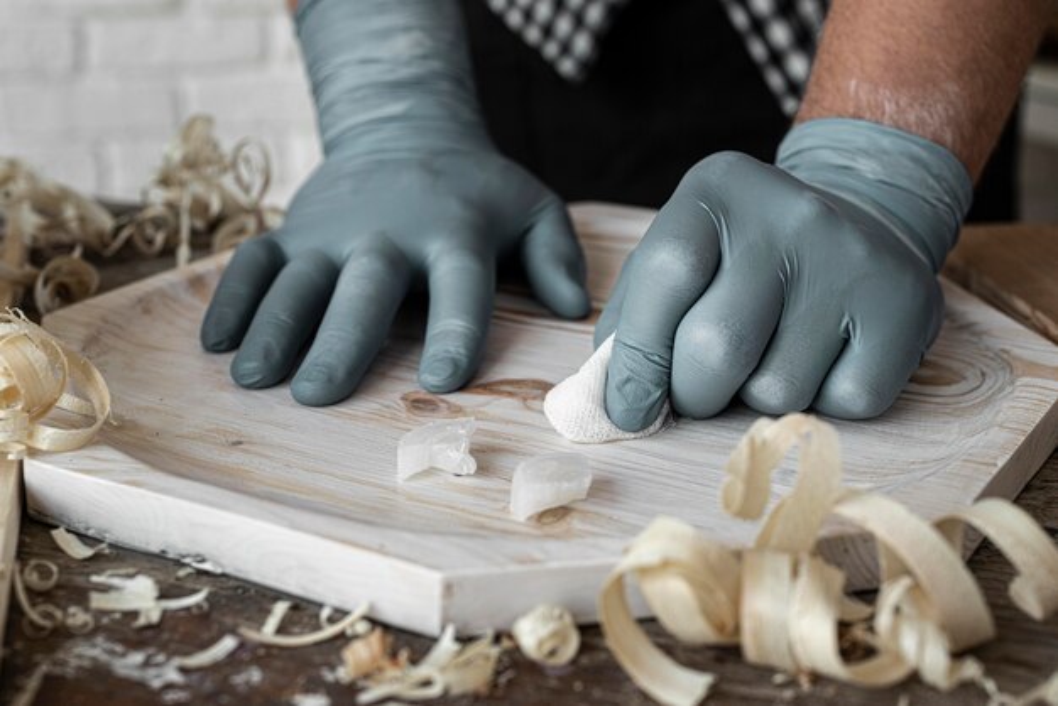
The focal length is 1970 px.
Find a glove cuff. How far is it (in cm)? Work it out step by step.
Location: (884, 178)
Edges: (790, 130), (964, 217)
Apparent span = sqrt((964 - 790)^2 + (217 - 130)^2) = 195 px
Actual span: about 7.2 cm
Distance = focal length * actual span / apparent span = 1970 * 7.2 / 195 = 72.7 cm
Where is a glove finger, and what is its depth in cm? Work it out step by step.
Location: (658, 308)
Edges: (621, 428), (693, 193)
Apparent span = sqrt((693 - 621)^2 + (428 - 193)^2) = 246 px
Actual span: about 8.2 cm
Distance = focal length * actual span / apparent span = 1970 * 8.2 / 246 = 65.7 cm
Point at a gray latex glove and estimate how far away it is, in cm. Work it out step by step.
Location: (788, 277)
Edges: (609, 385), (967, 176)
Apparent span = sqrt((967 - 609)^2 + (385 - 176)^2) = 415 px
Actual span: about 13.9 cm
Distance = focal length * actual span / apparent span = 1970 * 13.9 / 415 = 66.0 cm
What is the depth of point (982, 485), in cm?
61.4
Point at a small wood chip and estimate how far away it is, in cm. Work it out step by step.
Location: (208, 654)
Edges: (176, 666), (240, 642)
Apparent span = sqrt((240 - 176)^2 + (666 - 642)^2) = 68 px
Actual span: about 1.9 cm
Distance = focal length * actual span / apparent span = 1970 * 1.9 / 68 = 55.0 cm
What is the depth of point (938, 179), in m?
0.729
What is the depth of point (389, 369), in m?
0.724
